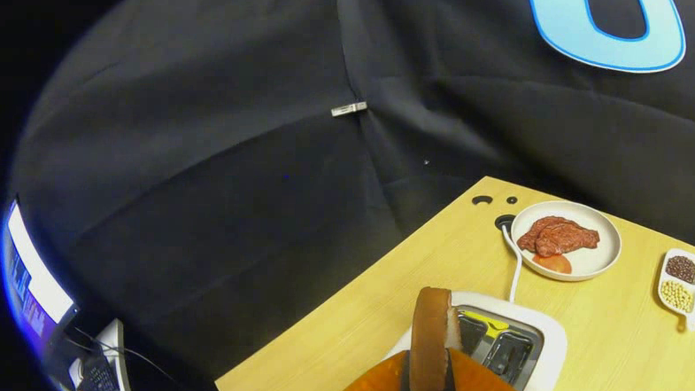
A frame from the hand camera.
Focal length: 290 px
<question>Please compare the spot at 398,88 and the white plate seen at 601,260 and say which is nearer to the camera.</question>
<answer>white plate seen at 601,260</answer>
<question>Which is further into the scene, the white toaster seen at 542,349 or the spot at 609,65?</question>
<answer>spot at 609,65</answer>
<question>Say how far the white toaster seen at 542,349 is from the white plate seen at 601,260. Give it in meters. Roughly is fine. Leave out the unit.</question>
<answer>0.34</answer>
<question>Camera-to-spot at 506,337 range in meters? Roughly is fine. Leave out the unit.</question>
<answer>0.16</answer>
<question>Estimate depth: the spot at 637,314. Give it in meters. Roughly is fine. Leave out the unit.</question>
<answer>0.22</answer>
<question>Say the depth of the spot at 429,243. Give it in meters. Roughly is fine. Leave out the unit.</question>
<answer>0.53</answer>
